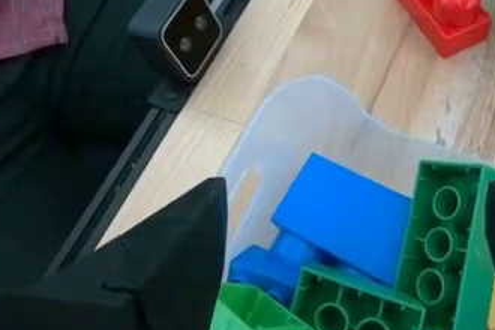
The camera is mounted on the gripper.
Along the direction of approach, how far does the blue brick located at column 344, row 212 lie ahead of the tips? Round it. Reply in plain English. -> Around 9 cm to go.
Does the robot need to move its hand up or down, as its camera sees things, to point at the blue brick located at column 344, row 212? Reply in plain English. -> Head down to aim at the blue brick located at column 344, row 212.
